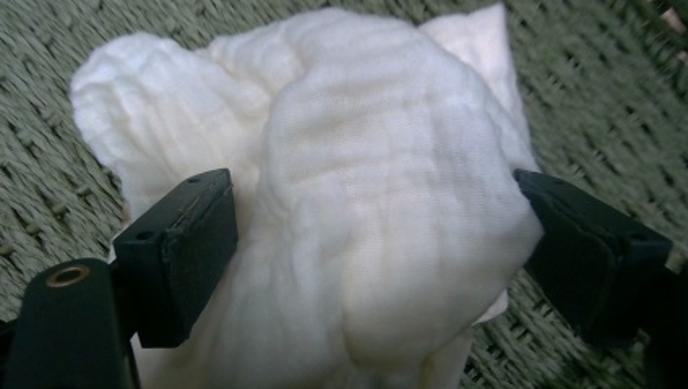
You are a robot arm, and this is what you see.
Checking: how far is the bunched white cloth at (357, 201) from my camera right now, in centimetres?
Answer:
Maybe 8.8 centimetres.
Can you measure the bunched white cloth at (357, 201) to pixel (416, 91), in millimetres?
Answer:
It comes to 31 millimetres.
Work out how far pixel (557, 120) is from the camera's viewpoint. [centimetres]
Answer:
11.9 centimetres from the camera.
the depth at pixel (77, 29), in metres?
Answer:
The depth is 0.119 metres.
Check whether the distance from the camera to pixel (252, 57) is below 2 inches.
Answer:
no
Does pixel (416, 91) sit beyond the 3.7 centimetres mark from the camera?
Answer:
yes
